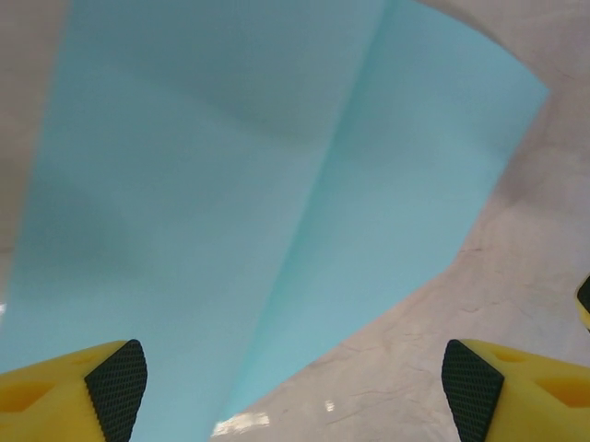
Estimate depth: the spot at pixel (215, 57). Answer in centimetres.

roughly 11.5cm

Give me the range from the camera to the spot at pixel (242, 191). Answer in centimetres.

roughly 13.6cm

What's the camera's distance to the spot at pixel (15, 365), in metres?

roughly 0.114m

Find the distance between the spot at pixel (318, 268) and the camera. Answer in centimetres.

roughly 16.9cm

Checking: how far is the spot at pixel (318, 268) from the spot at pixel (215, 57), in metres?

roughly 0.099m

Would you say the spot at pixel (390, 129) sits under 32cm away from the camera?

yes

